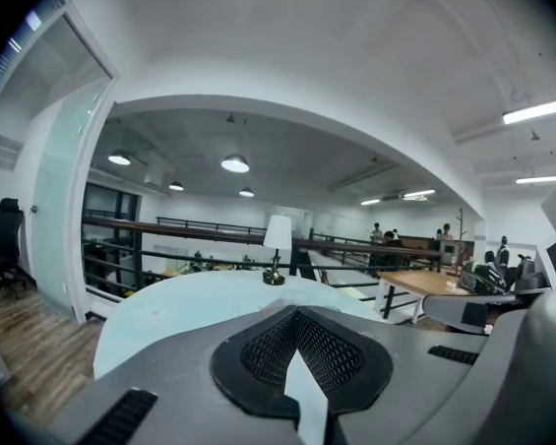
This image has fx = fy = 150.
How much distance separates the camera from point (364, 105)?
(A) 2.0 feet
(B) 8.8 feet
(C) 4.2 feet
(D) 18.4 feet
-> C
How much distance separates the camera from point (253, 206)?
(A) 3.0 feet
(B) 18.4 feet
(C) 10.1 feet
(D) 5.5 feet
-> B
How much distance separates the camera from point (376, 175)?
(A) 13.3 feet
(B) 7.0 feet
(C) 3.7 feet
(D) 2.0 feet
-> A
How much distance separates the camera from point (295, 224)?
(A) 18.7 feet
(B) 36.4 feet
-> A
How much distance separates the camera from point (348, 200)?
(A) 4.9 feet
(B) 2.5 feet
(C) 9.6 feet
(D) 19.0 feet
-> D
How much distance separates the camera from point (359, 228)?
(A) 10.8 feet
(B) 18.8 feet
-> B
